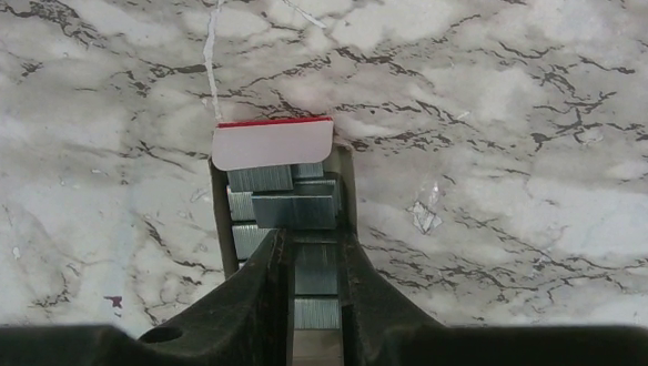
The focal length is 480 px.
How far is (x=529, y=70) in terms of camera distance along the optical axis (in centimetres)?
13.7

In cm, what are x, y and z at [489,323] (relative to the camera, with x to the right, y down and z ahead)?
(5.9, 5.0, 17.0)

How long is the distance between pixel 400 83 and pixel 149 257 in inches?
4.08

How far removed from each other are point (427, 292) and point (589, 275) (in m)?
0.054

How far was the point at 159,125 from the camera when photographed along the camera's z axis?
0.498 feet

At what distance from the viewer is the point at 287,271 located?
0.378ft

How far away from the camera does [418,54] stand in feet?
0.454

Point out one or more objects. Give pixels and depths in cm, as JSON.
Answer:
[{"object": "white marble-patterned table", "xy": [526, 78], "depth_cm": 13.8}]

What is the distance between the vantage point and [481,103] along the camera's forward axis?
0.466 ft

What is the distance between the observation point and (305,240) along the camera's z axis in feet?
0.495

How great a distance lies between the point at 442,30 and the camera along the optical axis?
0.445ft

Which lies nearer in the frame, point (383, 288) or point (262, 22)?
point (383, 288)

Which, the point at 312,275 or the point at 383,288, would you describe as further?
the point at 312,275

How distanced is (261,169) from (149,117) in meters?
0.040

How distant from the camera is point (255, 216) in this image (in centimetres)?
15.0

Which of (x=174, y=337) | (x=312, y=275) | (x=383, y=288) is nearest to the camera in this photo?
(x=174, y=337)

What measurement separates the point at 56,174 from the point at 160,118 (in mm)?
43

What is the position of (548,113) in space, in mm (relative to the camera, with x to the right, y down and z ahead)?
(67, -21, 141)
